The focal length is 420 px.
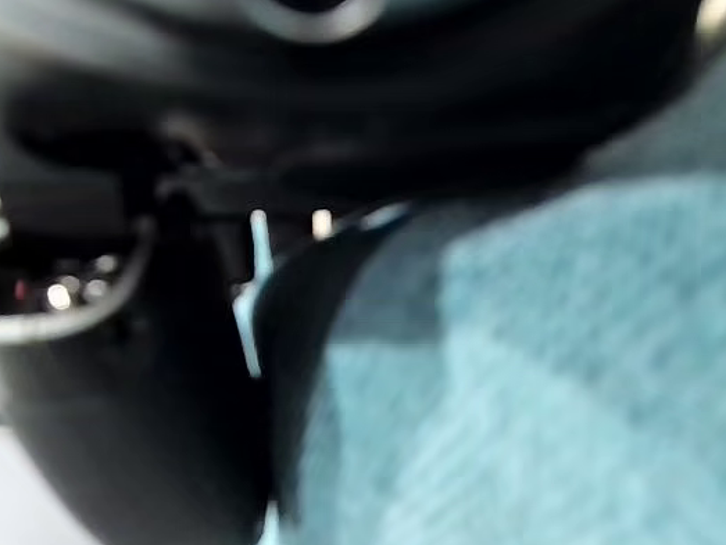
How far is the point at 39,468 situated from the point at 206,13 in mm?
76

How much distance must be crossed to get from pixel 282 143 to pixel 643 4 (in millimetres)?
43

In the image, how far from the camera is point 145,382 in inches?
2.48

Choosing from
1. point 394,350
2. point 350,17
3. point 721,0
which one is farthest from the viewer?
point 721,0

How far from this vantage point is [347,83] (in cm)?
5.0

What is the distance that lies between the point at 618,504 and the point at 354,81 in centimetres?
5.9

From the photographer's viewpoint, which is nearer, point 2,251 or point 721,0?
point 2,251

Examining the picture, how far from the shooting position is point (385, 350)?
0.213ft

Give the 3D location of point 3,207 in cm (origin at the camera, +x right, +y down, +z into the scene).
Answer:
(-5.1, -0.9, 5.8)

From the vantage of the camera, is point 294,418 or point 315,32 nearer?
point 315,32

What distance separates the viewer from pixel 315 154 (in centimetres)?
5.8

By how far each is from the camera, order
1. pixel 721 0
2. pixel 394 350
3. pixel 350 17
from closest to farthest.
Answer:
pixel 350 17, pixel 394 350, pixel 721 0

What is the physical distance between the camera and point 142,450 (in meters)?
0.068

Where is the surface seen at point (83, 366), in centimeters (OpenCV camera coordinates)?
(-4.0, 1.4, 5.8)

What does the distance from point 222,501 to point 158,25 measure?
7.9cm

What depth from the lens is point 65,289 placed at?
0.062 m

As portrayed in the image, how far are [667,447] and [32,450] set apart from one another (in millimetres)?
91

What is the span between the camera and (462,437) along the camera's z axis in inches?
2.36

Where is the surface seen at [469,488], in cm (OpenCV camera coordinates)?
(1.5, 3.1, 6.0)

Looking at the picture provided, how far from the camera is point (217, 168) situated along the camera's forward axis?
61 mm

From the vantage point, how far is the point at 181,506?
76 mm

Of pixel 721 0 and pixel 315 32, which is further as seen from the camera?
pixel 721 0
